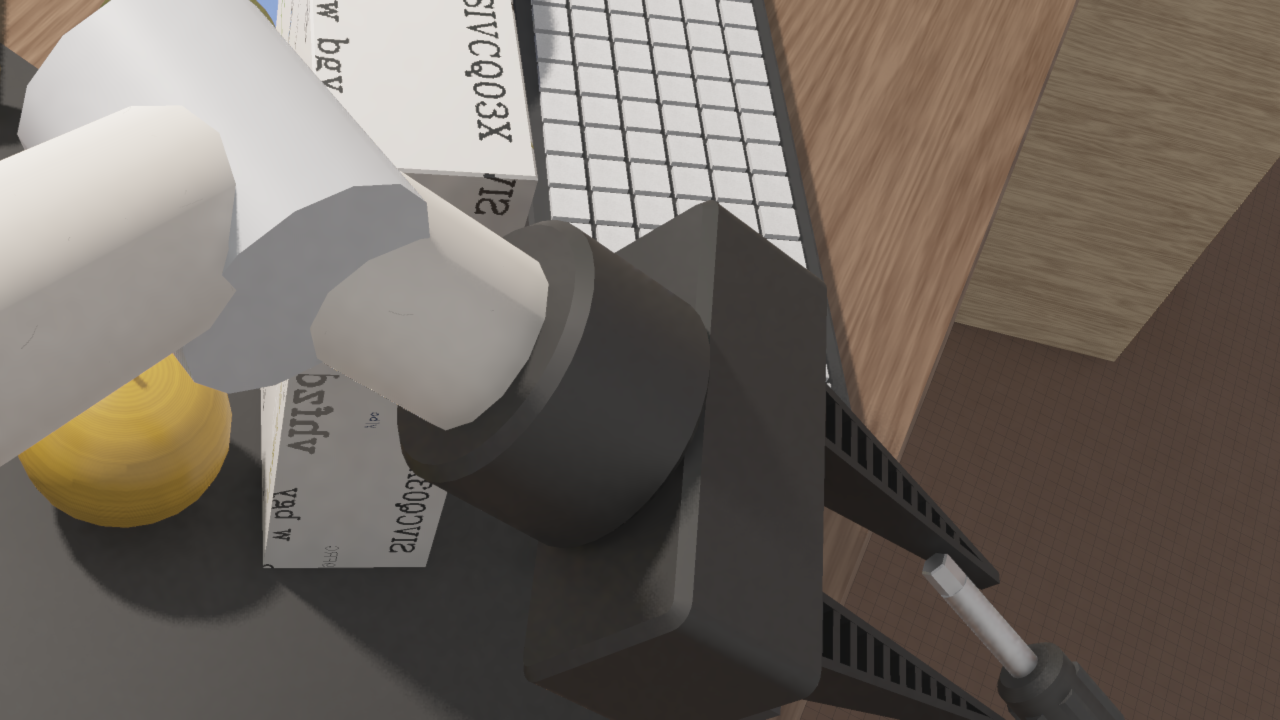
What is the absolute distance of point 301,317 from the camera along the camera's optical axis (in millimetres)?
335

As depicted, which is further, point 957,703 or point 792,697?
point 957,703

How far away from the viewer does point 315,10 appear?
1.481ft

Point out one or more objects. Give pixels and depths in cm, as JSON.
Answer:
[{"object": "screwdriver", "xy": [1026, 668], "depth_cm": 49.1}]

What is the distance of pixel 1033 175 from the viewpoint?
165.1 centimetres

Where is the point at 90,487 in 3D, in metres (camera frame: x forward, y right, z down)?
(0.538, -0.180, 0.042)

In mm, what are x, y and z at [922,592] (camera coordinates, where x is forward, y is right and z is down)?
(1617, 278, 229)

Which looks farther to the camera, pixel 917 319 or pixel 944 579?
pixel 917 319

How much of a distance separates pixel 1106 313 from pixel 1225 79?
34.5 cm

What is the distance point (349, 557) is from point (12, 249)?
1.113 feet

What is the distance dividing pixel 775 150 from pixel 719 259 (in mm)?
350

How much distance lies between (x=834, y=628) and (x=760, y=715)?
3.5cm

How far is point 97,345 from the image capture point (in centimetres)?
27.2

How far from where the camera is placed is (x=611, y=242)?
694 millimetres

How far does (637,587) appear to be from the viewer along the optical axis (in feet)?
1.20

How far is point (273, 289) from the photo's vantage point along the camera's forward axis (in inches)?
12.61

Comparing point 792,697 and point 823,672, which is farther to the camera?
point 823,672

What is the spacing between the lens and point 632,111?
74.4 cm
